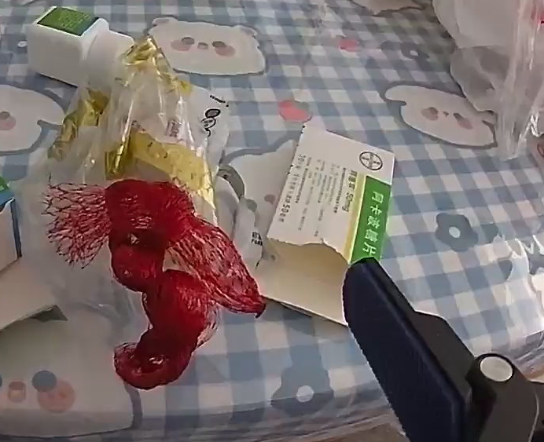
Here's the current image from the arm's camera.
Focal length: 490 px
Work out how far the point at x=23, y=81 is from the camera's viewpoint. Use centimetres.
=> About 29.5cm.
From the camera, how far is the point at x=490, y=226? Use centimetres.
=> About 30.5cm.
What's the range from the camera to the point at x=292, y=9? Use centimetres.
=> About 42.1cm.
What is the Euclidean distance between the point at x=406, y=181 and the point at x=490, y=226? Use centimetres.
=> About 6.8cm.
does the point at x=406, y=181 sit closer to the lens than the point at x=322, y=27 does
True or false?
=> True.
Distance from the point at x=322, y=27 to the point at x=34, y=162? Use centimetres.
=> About 27.9cm.
